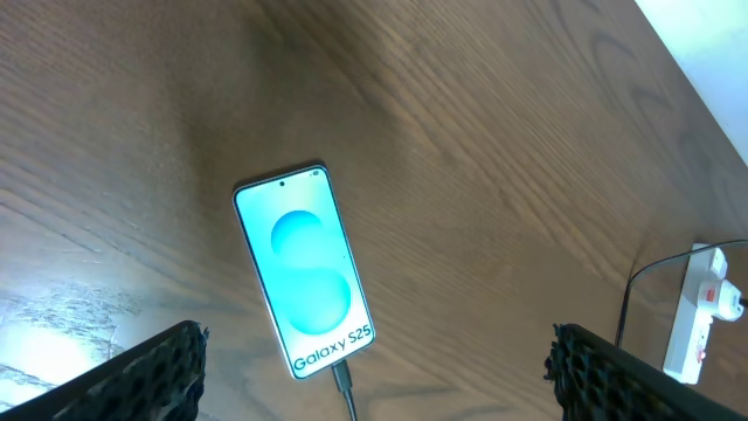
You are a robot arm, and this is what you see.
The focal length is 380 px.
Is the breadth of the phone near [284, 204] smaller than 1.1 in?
Nope.

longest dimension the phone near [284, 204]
About 14.5 cm.

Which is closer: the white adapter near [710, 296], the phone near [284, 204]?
The phone.

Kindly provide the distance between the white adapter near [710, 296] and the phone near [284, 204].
About 60.9 cm.

